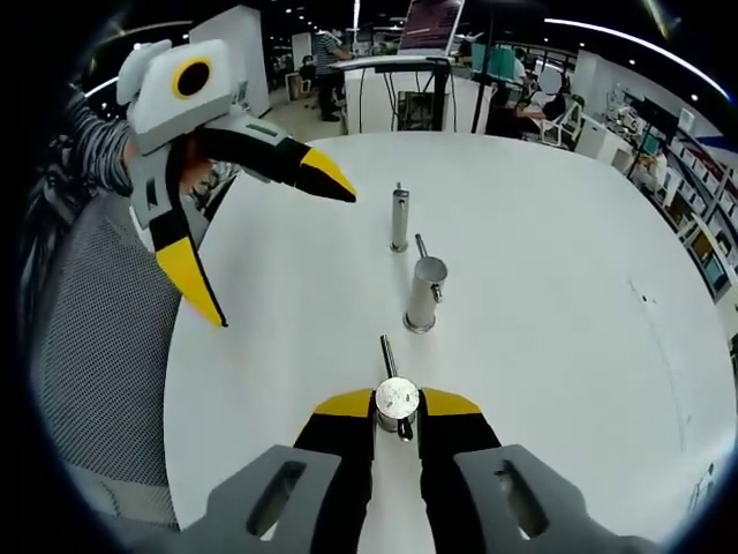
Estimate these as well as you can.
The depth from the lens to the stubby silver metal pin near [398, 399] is 10.2 cm.
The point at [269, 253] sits 23.8 cm from the camera.
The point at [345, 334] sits 18.6 cm from the camera.
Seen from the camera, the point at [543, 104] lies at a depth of 142.0 cm.
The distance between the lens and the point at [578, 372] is 15.5 cm.
